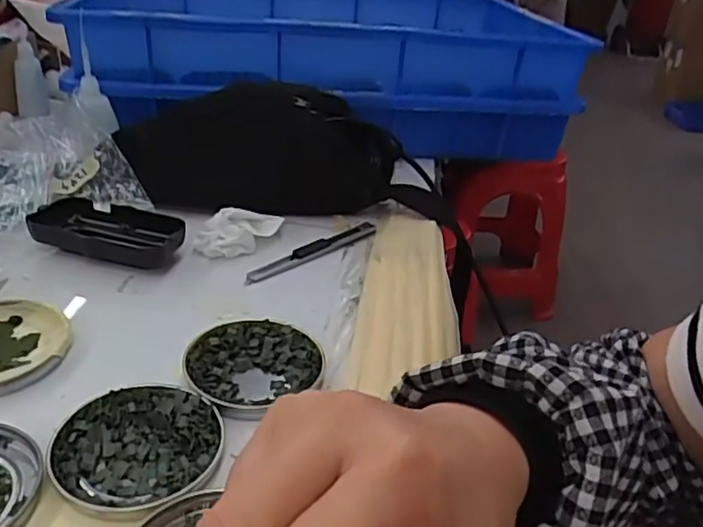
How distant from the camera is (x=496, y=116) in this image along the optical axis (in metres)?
0.678

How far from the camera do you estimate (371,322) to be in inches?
16.05

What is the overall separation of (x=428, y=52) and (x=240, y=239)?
30.8 centimetres

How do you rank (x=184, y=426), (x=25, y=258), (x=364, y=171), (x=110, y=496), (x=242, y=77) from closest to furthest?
(x=110, y=496) < (x=184, y=426) < (x=25, y=258) < (x=364, y=171) < (x=242, y=77)

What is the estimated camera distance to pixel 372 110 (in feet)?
2.140

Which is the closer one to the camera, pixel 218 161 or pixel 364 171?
pixel 218 161

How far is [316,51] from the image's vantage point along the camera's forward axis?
0.626 m

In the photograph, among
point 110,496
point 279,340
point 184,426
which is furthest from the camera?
point 279,340

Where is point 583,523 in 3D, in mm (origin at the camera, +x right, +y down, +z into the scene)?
(81, 91, 218)

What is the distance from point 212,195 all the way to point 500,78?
1.088 ft

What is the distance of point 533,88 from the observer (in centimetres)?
67.0

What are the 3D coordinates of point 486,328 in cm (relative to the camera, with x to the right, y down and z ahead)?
(39.0, 18.9, 180.5)

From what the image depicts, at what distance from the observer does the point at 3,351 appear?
0.359 metres

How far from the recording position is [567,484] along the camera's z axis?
9.07 inches

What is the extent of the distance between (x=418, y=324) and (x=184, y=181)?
0.803ft

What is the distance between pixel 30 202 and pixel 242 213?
0.164 meters

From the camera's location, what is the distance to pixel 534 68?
2.167 feet

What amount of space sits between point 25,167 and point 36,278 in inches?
5.03

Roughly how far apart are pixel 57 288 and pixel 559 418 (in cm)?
35.9

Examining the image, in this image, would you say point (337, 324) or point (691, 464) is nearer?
point (691, 464)

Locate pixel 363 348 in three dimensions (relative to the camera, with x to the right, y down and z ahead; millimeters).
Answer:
(7, 53, 385)

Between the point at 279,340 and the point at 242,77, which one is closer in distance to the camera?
the point at 279,340

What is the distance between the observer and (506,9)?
3.110ft
